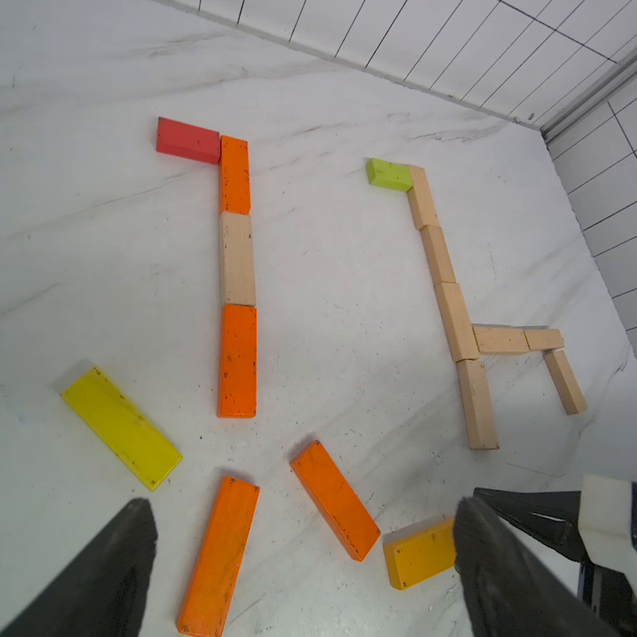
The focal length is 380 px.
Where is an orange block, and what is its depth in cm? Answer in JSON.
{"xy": [237, 405], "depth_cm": 30.3}
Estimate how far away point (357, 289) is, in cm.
41.8
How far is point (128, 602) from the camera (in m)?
0.084
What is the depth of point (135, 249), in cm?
32.7
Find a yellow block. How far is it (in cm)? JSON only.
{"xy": [93, 398], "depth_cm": 26.3}
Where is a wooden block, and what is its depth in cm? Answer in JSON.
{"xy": [330, 492], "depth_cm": 31.0}
